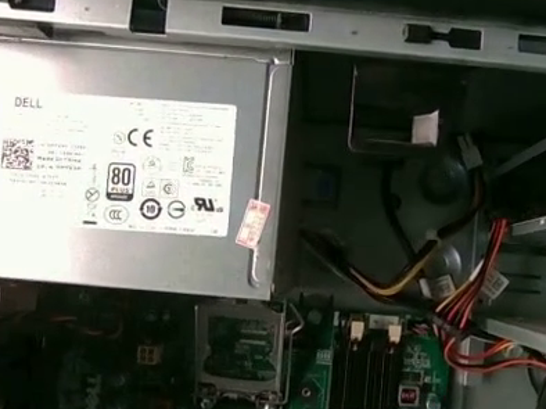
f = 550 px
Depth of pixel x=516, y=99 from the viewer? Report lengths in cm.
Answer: 20.8
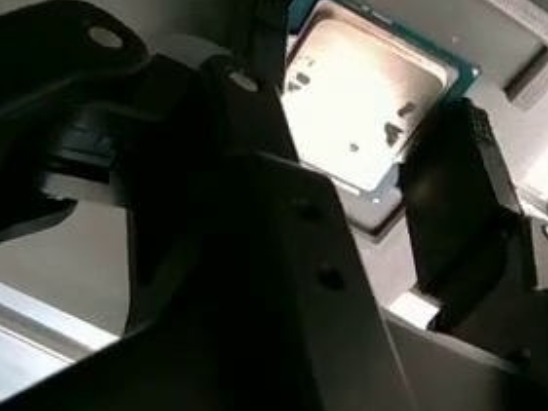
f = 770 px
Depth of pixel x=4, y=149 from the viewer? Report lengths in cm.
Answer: 9.8
